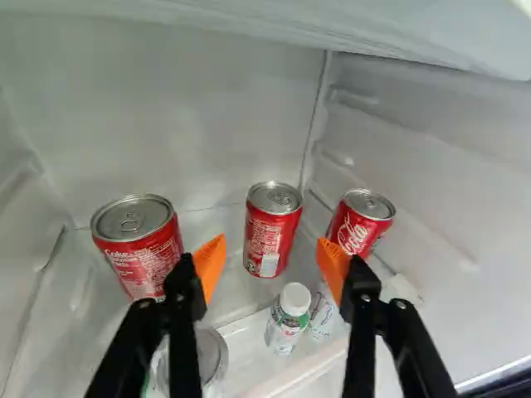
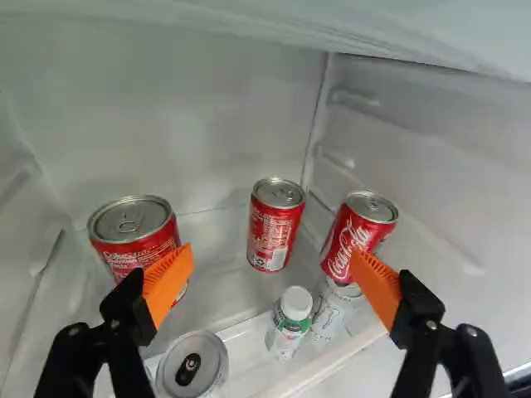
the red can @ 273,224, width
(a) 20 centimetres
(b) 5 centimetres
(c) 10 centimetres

b

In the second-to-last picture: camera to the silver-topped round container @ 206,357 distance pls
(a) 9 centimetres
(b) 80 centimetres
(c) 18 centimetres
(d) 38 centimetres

c

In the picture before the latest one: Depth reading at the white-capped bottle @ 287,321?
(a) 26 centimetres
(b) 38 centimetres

a

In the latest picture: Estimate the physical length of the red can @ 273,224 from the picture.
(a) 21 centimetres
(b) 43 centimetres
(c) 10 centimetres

c

